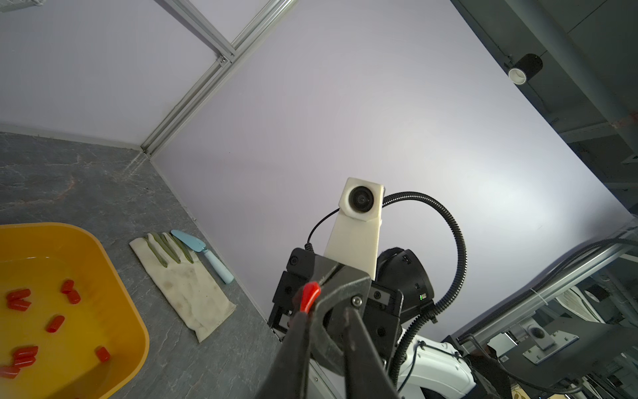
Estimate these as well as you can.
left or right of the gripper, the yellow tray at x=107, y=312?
left
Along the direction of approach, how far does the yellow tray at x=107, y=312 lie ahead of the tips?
approximately 17.2 cm
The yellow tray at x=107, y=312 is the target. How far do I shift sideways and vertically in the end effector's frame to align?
left by 33.3 cm / down by 21.9 cm
